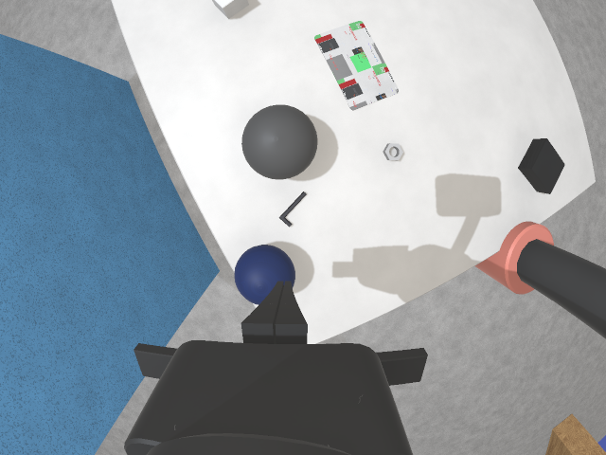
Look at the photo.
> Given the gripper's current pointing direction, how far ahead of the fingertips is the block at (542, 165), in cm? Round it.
Roughly 9cm ahead of the tips.
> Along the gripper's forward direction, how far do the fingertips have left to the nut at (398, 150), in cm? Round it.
About 12cm along the axis.
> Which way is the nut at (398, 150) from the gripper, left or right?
Right, I think.
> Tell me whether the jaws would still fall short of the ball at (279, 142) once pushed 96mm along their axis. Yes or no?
No
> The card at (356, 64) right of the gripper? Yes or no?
Yes
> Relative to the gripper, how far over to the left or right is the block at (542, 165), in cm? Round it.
Approximately 28cm right.
